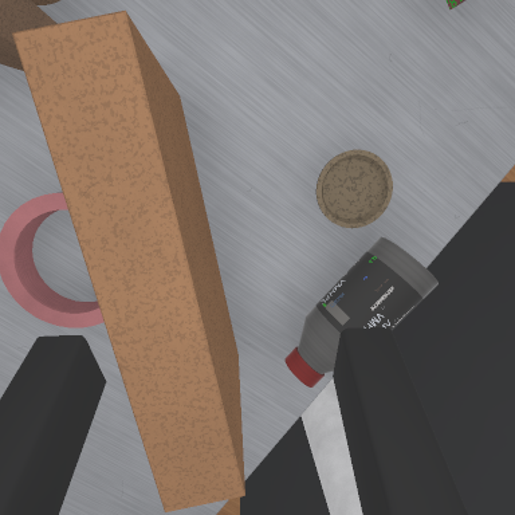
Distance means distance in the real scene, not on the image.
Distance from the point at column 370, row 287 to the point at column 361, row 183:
3.2 inches
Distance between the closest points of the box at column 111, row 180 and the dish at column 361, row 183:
3.3 inches
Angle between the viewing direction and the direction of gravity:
14 deg
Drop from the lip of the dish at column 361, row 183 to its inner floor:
0.3 inches
